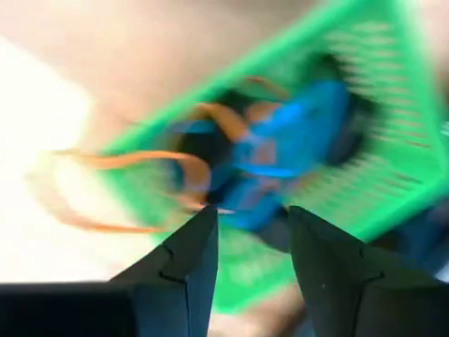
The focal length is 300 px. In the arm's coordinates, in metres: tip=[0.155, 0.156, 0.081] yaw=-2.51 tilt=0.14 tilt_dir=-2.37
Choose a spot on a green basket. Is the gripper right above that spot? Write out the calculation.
Green basket: pixel (408, 168)
Spot straight below the gripper: (236, 170)
Gap right in the image ≈ 0.102 m
Gap up in the image ≈ -0.006 m
Image right, in the arm's axes = (cos(yaw), sin(yaw)) = (cos(-2.51), sin(-2.51)) = (-0.807, -0.590)
Image up, in the arm's axes = (-sin(yaw), cos(yaw)) = (0.590, -0.807)
Move = gap right × image right + gap up × image up = 0.102 × (-0.807, -0.590) + (-0.006) × (0.590, -0.807) = (-0.086, -0.055) m
Goal = tip + move = (0.155, 0.156) + (-0.086, -0.055) = (0.069, 0.101) m
Length of the move = √((-0.086)² + (-0.055)²) = 0.102 m
Lined up (within 0.02 m)? 0.102 ≥ 0.02, so no
